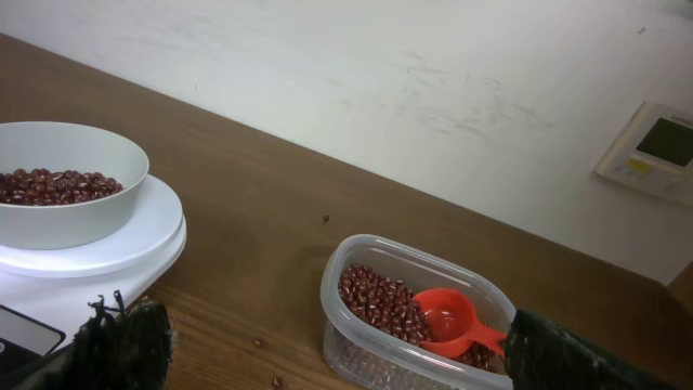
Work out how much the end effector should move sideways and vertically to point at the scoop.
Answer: 3.7 in right, 5.8 in down
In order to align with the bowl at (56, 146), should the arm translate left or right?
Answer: Left
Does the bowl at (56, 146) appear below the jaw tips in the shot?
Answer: No
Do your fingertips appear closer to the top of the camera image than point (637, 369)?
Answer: Yes
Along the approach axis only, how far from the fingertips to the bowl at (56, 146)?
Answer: 8.3 in
